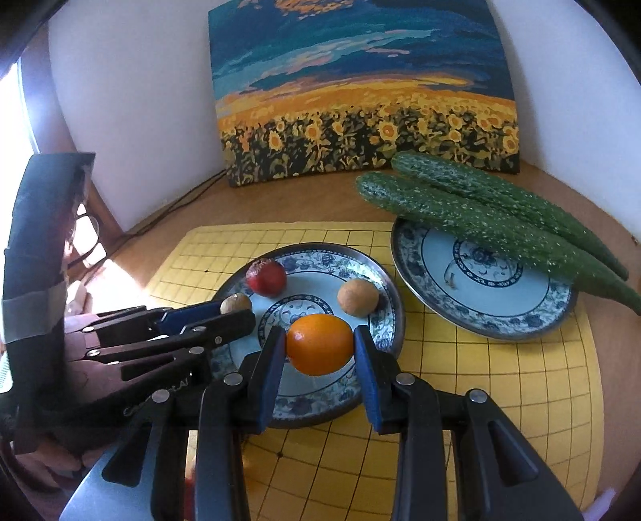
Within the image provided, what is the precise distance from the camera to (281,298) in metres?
0.191

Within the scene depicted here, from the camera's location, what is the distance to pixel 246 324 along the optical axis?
0.152 metres

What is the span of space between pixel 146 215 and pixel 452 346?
58.3 cm

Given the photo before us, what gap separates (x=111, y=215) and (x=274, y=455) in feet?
1.847

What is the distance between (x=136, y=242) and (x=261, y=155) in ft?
0.936

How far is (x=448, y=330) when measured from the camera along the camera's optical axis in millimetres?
147

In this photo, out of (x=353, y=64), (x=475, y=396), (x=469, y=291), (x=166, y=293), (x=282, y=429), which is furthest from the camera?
(x=353, y=64)

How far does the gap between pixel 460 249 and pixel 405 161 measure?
10.4 cm

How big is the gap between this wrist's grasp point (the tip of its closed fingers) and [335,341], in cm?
2.2

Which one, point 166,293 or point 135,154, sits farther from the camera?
point 135,154

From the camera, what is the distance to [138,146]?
34.8 cm

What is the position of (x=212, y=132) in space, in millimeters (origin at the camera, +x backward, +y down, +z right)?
(-405, -273, -218)

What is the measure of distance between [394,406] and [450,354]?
0.301 feet

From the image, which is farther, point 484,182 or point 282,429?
point 484,182

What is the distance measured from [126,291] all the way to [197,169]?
11.67 inches

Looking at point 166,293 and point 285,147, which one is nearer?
point 166,293

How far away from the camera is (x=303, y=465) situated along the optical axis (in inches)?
4.17

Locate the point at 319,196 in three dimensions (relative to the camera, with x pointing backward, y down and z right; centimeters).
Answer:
(-30.9, -9.3, -0.2)

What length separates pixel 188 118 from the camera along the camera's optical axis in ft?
1.209

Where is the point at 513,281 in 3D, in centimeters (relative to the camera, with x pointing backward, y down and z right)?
(-15.1, 1.0, 15.2)

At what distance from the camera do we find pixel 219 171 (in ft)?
1.485

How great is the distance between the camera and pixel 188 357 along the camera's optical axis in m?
0.088

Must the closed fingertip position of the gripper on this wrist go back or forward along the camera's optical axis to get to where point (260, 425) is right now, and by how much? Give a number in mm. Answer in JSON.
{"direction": "back", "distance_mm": 69}

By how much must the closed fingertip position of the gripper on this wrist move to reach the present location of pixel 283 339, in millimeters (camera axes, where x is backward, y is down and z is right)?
(19, -4, -18)

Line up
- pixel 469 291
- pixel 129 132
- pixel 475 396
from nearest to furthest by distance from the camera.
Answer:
pixel 475 396, pixel 469 291, pixel 129 132

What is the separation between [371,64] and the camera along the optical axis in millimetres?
257

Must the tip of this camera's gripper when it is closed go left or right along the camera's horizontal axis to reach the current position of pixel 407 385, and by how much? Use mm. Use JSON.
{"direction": "right", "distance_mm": 27}
